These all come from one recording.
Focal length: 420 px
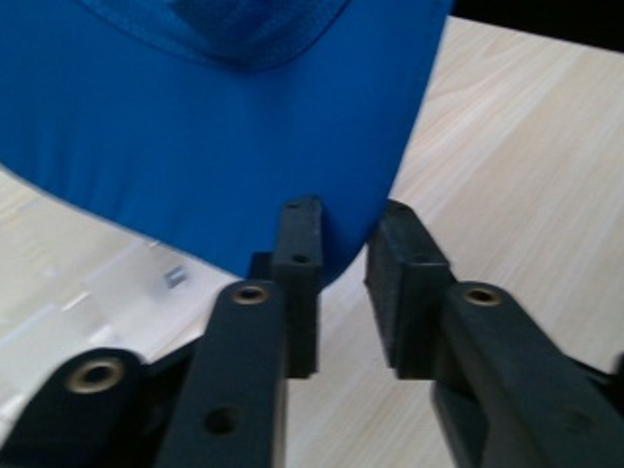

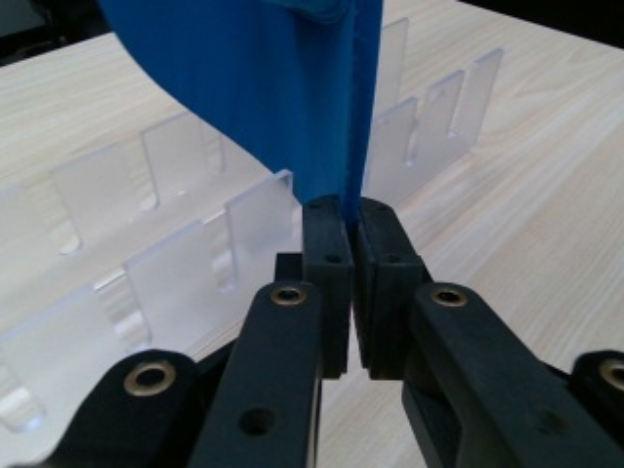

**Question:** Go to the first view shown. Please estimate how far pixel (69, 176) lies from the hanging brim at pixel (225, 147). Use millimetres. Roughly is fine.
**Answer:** around 66 millimetres

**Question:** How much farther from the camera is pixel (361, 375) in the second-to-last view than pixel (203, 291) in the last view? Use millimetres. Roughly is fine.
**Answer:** 34 millimetres

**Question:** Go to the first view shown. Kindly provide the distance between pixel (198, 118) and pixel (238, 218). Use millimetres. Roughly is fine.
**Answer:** around 38 millimetres

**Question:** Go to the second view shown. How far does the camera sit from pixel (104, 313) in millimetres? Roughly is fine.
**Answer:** around 132 millimetres

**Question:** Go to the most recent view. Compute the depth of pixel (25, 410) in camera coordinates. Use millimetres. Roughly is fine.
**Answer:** around 133 millimetres

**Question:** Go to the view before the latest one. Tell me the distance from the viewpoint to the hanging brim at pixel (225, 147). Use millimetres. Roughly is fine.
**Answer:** around 146 millimetres

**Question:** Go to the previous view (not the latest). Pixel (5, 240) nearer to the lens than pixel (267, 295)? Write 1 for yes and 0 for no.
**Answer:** 0

